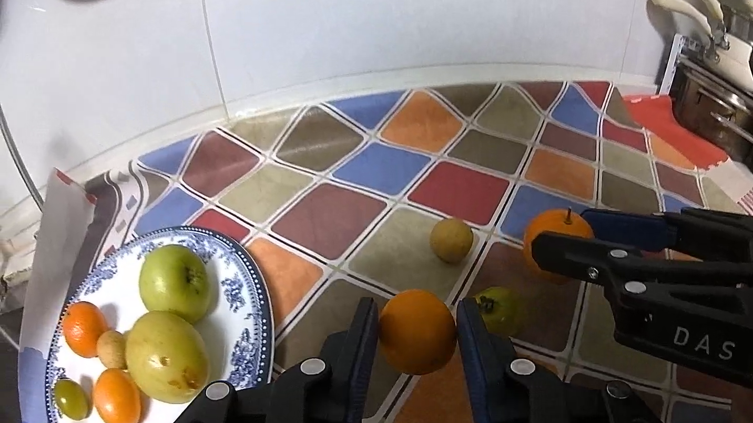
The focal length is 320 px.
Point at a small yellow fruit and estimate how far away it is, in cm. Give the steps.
Location: (451, 238)
Edges: (435, 224), (466, 255)
Size in the image = √((466 - 435)² + (255 - 224)²) = 44 px
Real size ≈ 2.7 cm
Depth = focal length · real size / size in the image = 320 · 2.7 / 44 = 19.6 cm
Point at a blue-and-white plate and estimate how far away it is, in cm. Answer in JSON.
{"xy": [241, 286], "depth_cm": 17.8}
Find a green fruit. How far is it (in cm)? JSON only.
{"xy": [173, 276], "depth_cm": 14.3}
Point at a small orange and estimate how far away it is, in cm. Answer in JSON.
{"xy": [416, 323], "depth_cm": 11.4}
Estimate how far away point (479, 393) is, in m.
0.073
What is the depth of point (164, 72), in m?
0.224
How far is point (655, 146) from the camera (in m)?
0.348
